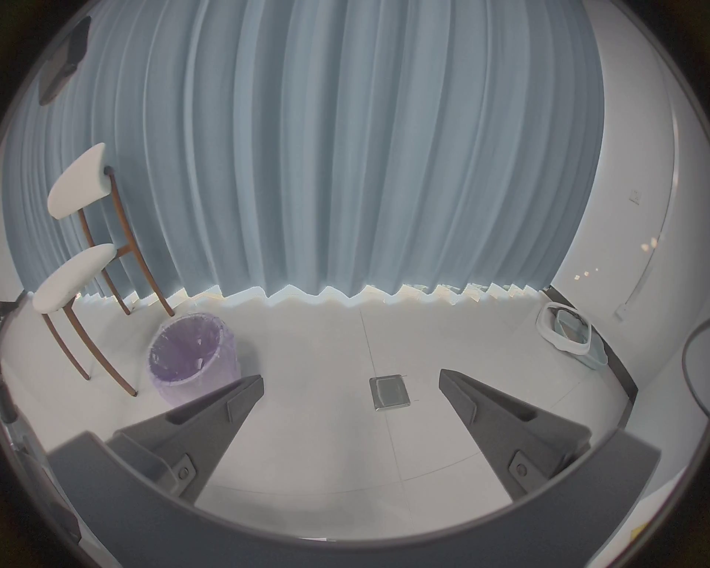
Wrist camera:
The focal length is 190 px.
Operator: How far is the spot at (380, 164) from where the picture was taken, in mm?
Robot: 592 millimeters
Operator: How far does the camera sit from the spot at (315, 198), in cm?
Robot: 62.1 centimeters
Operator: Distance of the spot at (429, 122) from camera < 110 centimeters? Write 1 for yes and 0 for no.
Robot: 1
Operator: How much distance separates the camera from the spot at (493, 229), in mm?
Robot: 751 millimeters
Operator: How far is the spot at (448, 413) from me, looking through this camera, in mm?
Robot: 515 millimeters
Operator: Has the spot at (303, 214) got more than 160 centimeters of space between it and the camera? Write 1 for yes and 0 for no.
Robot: 0
